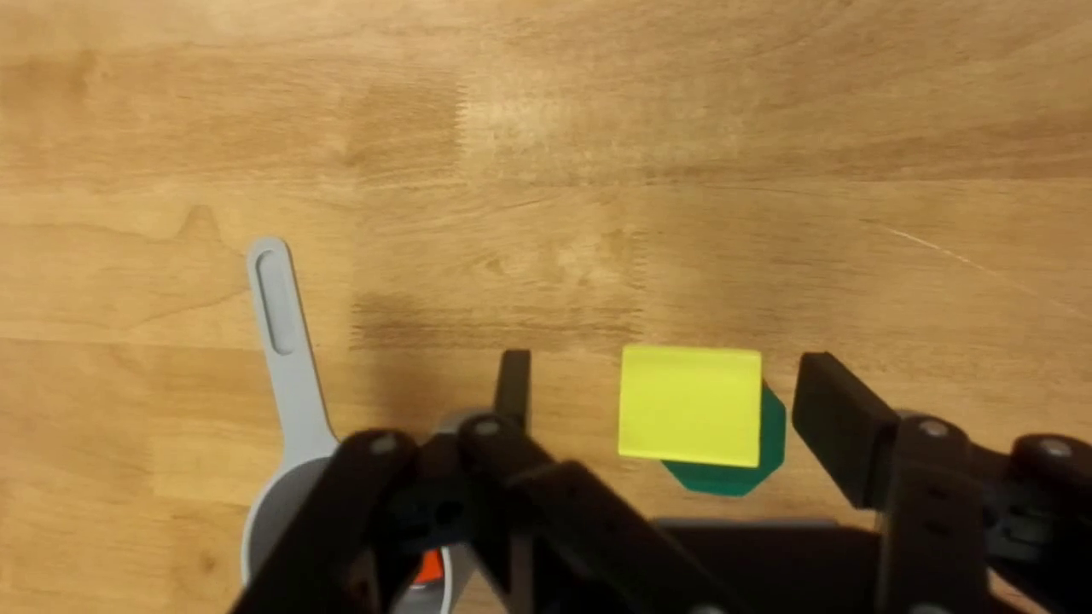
To pick up the yellow block seen at (692, 386), how wide is it across?
Options: 33 millimetres | 22 millimetres
Answer: 33 millimetres
Tell me the distance between the yellow block seen at (692, 386) and the green block seen at (706, 478).
Options: 21 millimetres | 40 millimetres | 79 millimetres
Answer: 40 millimetres
